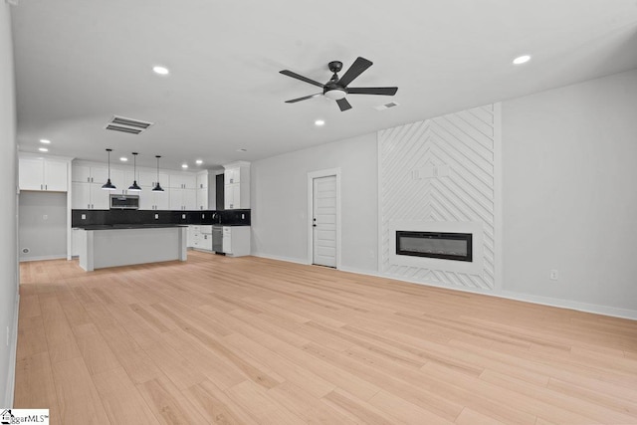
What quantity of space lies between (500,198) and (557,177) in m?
0.69

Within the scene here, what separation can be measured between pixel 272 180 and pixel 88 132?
398cm

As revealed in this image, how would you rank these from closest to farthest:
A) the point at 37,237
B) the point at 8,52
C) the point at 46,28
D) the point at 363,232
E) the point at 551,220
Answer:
the point at 8,52 < the point at 46,28 < the point at 551,220 < the point at 363,232 < the point at 37,237

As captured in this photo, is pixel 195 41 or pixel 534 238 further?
pixel 534 238

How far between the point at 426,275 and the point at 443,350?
2596 mm

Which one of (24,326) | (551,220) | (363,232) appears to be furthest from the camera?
(363,232)

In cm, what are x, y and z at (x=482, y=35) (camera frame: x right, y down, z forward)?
(147, -159, 267)

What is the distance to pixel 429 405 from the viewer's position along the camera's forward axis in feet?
5.95

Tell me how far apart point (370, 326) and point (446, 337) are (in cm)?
72

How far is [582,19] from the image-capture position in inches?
96.6

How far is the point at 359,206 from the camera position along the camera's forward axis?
6.00m

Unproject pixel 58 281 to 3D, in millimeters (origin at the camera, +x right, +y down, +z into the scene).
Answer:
(-4605, 1215, 5254)

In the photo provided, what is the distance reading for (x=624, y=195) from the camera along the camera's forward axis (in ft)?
11.1

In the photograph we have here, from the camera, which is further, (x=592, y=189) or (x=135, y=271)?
(x=135, y=271)

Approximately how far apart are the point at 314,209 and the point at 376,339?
446cm

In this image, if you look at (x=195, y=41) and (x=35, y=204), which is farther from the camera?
(x=35, y=204)

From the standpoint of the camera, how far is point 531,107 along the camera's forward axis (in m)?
4.01

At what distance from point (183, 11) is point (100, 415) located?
9.21ft

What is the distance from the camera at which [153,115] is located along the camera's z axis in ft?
15.2

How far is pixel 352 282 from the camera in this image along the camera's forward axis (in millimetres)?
5180

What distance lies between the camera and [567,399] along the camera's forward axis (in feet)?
6.19

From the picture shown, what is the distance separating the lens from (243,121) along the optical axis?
16.5 feet

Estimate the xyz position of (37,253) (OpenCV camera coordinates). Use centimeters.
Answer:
(-723, 105, 764)
